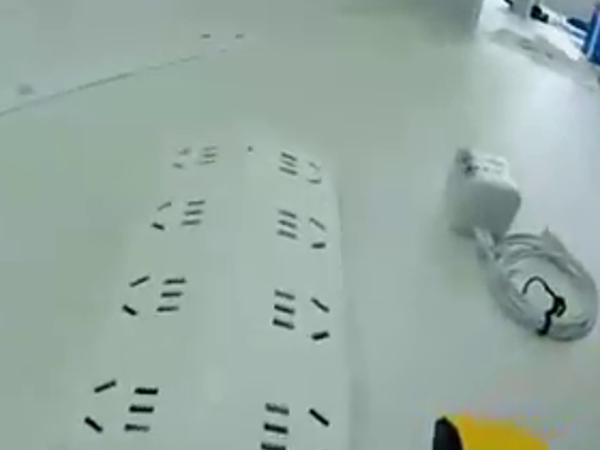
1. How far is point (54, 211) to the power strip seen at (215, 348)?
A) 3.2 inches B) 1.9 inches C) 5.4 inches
C) 5.4 inches
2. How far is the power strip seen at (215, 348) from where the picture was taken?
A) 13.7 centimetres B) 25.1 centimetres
A) 13.7 centimetres
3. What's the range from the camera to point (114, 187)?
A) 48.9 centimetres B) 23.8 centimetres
B) 23.8 centimetres
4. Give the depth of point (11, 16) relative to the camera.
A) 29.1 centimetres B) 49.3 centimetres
B) 49.3 centimetres
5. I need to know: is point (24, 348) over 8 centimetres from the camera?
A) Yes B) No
A) Yes
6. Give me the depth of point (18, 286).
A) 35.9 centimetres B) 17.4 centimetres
B) 17.4 centimetres
